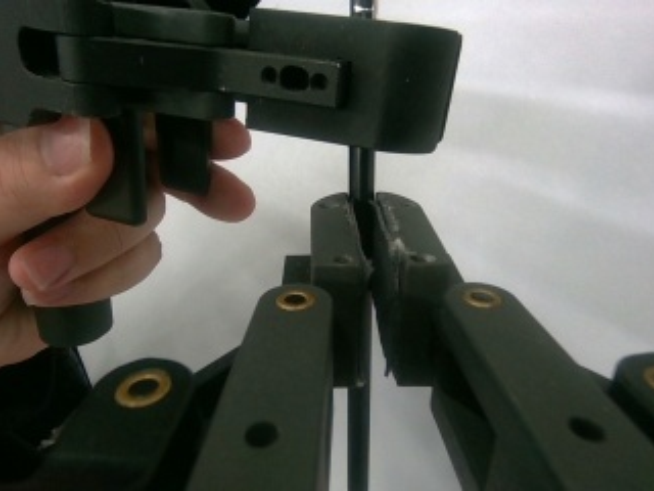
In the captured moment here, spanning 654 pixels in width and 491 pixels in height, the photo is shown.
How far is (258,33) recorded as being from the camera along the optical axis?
0.089 m

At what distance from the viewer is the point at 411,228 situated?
94mm

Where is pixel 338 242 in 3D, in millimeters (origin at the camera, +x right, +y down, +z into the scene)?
(2, -1, 90)

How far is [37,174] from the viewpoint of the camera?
0.377 ft

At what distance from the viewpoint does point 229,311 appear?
0.248 metres

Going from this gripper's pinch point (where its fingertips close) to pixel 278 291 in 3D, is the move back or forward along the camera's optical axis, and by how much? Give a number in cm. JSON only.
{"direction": "back", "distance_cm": 3.4}

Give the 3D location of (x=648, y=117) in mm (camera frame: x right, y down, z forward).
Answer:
(117, -46, 159)

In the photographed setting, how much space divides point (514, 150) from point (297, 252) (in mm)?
117

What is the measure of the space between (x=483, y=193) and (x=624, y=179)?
5.0cm

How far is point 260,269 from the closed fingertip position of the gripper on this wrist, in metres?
0.145

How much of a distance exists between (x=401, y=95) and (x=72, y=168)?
87 millimetres

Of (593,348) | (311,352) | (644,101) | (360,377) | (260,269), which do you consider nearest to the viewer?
(311,352)

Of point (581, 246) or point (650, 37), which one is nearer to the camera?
point (581, 246)

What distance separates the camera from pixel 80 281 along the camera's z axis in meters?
0.157

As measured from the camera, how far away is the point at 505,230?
0.562 feet

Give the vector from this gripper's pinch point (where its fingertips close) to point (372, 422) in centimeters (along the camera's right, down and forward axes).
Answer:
(0.8, 6.0, 5.3)

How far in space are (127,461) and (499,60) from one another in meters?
0.230

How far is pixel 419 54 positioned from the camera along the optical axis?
0.079 metres

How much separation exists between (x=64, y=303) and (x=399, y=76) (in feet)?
0.456

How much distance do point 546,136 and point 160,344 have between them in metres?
0.237

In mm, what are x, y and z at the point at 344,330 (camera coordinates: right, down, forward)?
(3, 16, 83)

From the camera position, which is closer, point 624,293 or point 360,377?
point 360,377

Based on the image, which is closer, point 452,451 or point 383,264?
point 452,451

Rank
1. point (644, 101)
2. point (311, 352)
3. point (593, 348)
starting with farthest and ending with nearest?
point (644, 101) → point (593, 348) → point (311, 352)

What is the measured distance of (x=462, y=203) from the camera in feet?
0.620

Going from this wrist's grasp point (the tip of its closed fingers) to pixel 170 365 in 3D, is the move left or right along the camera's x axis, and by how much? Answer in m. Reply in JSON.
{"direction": "left", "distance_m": 0.032}

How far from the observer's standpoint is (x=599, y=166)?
6.33 inches
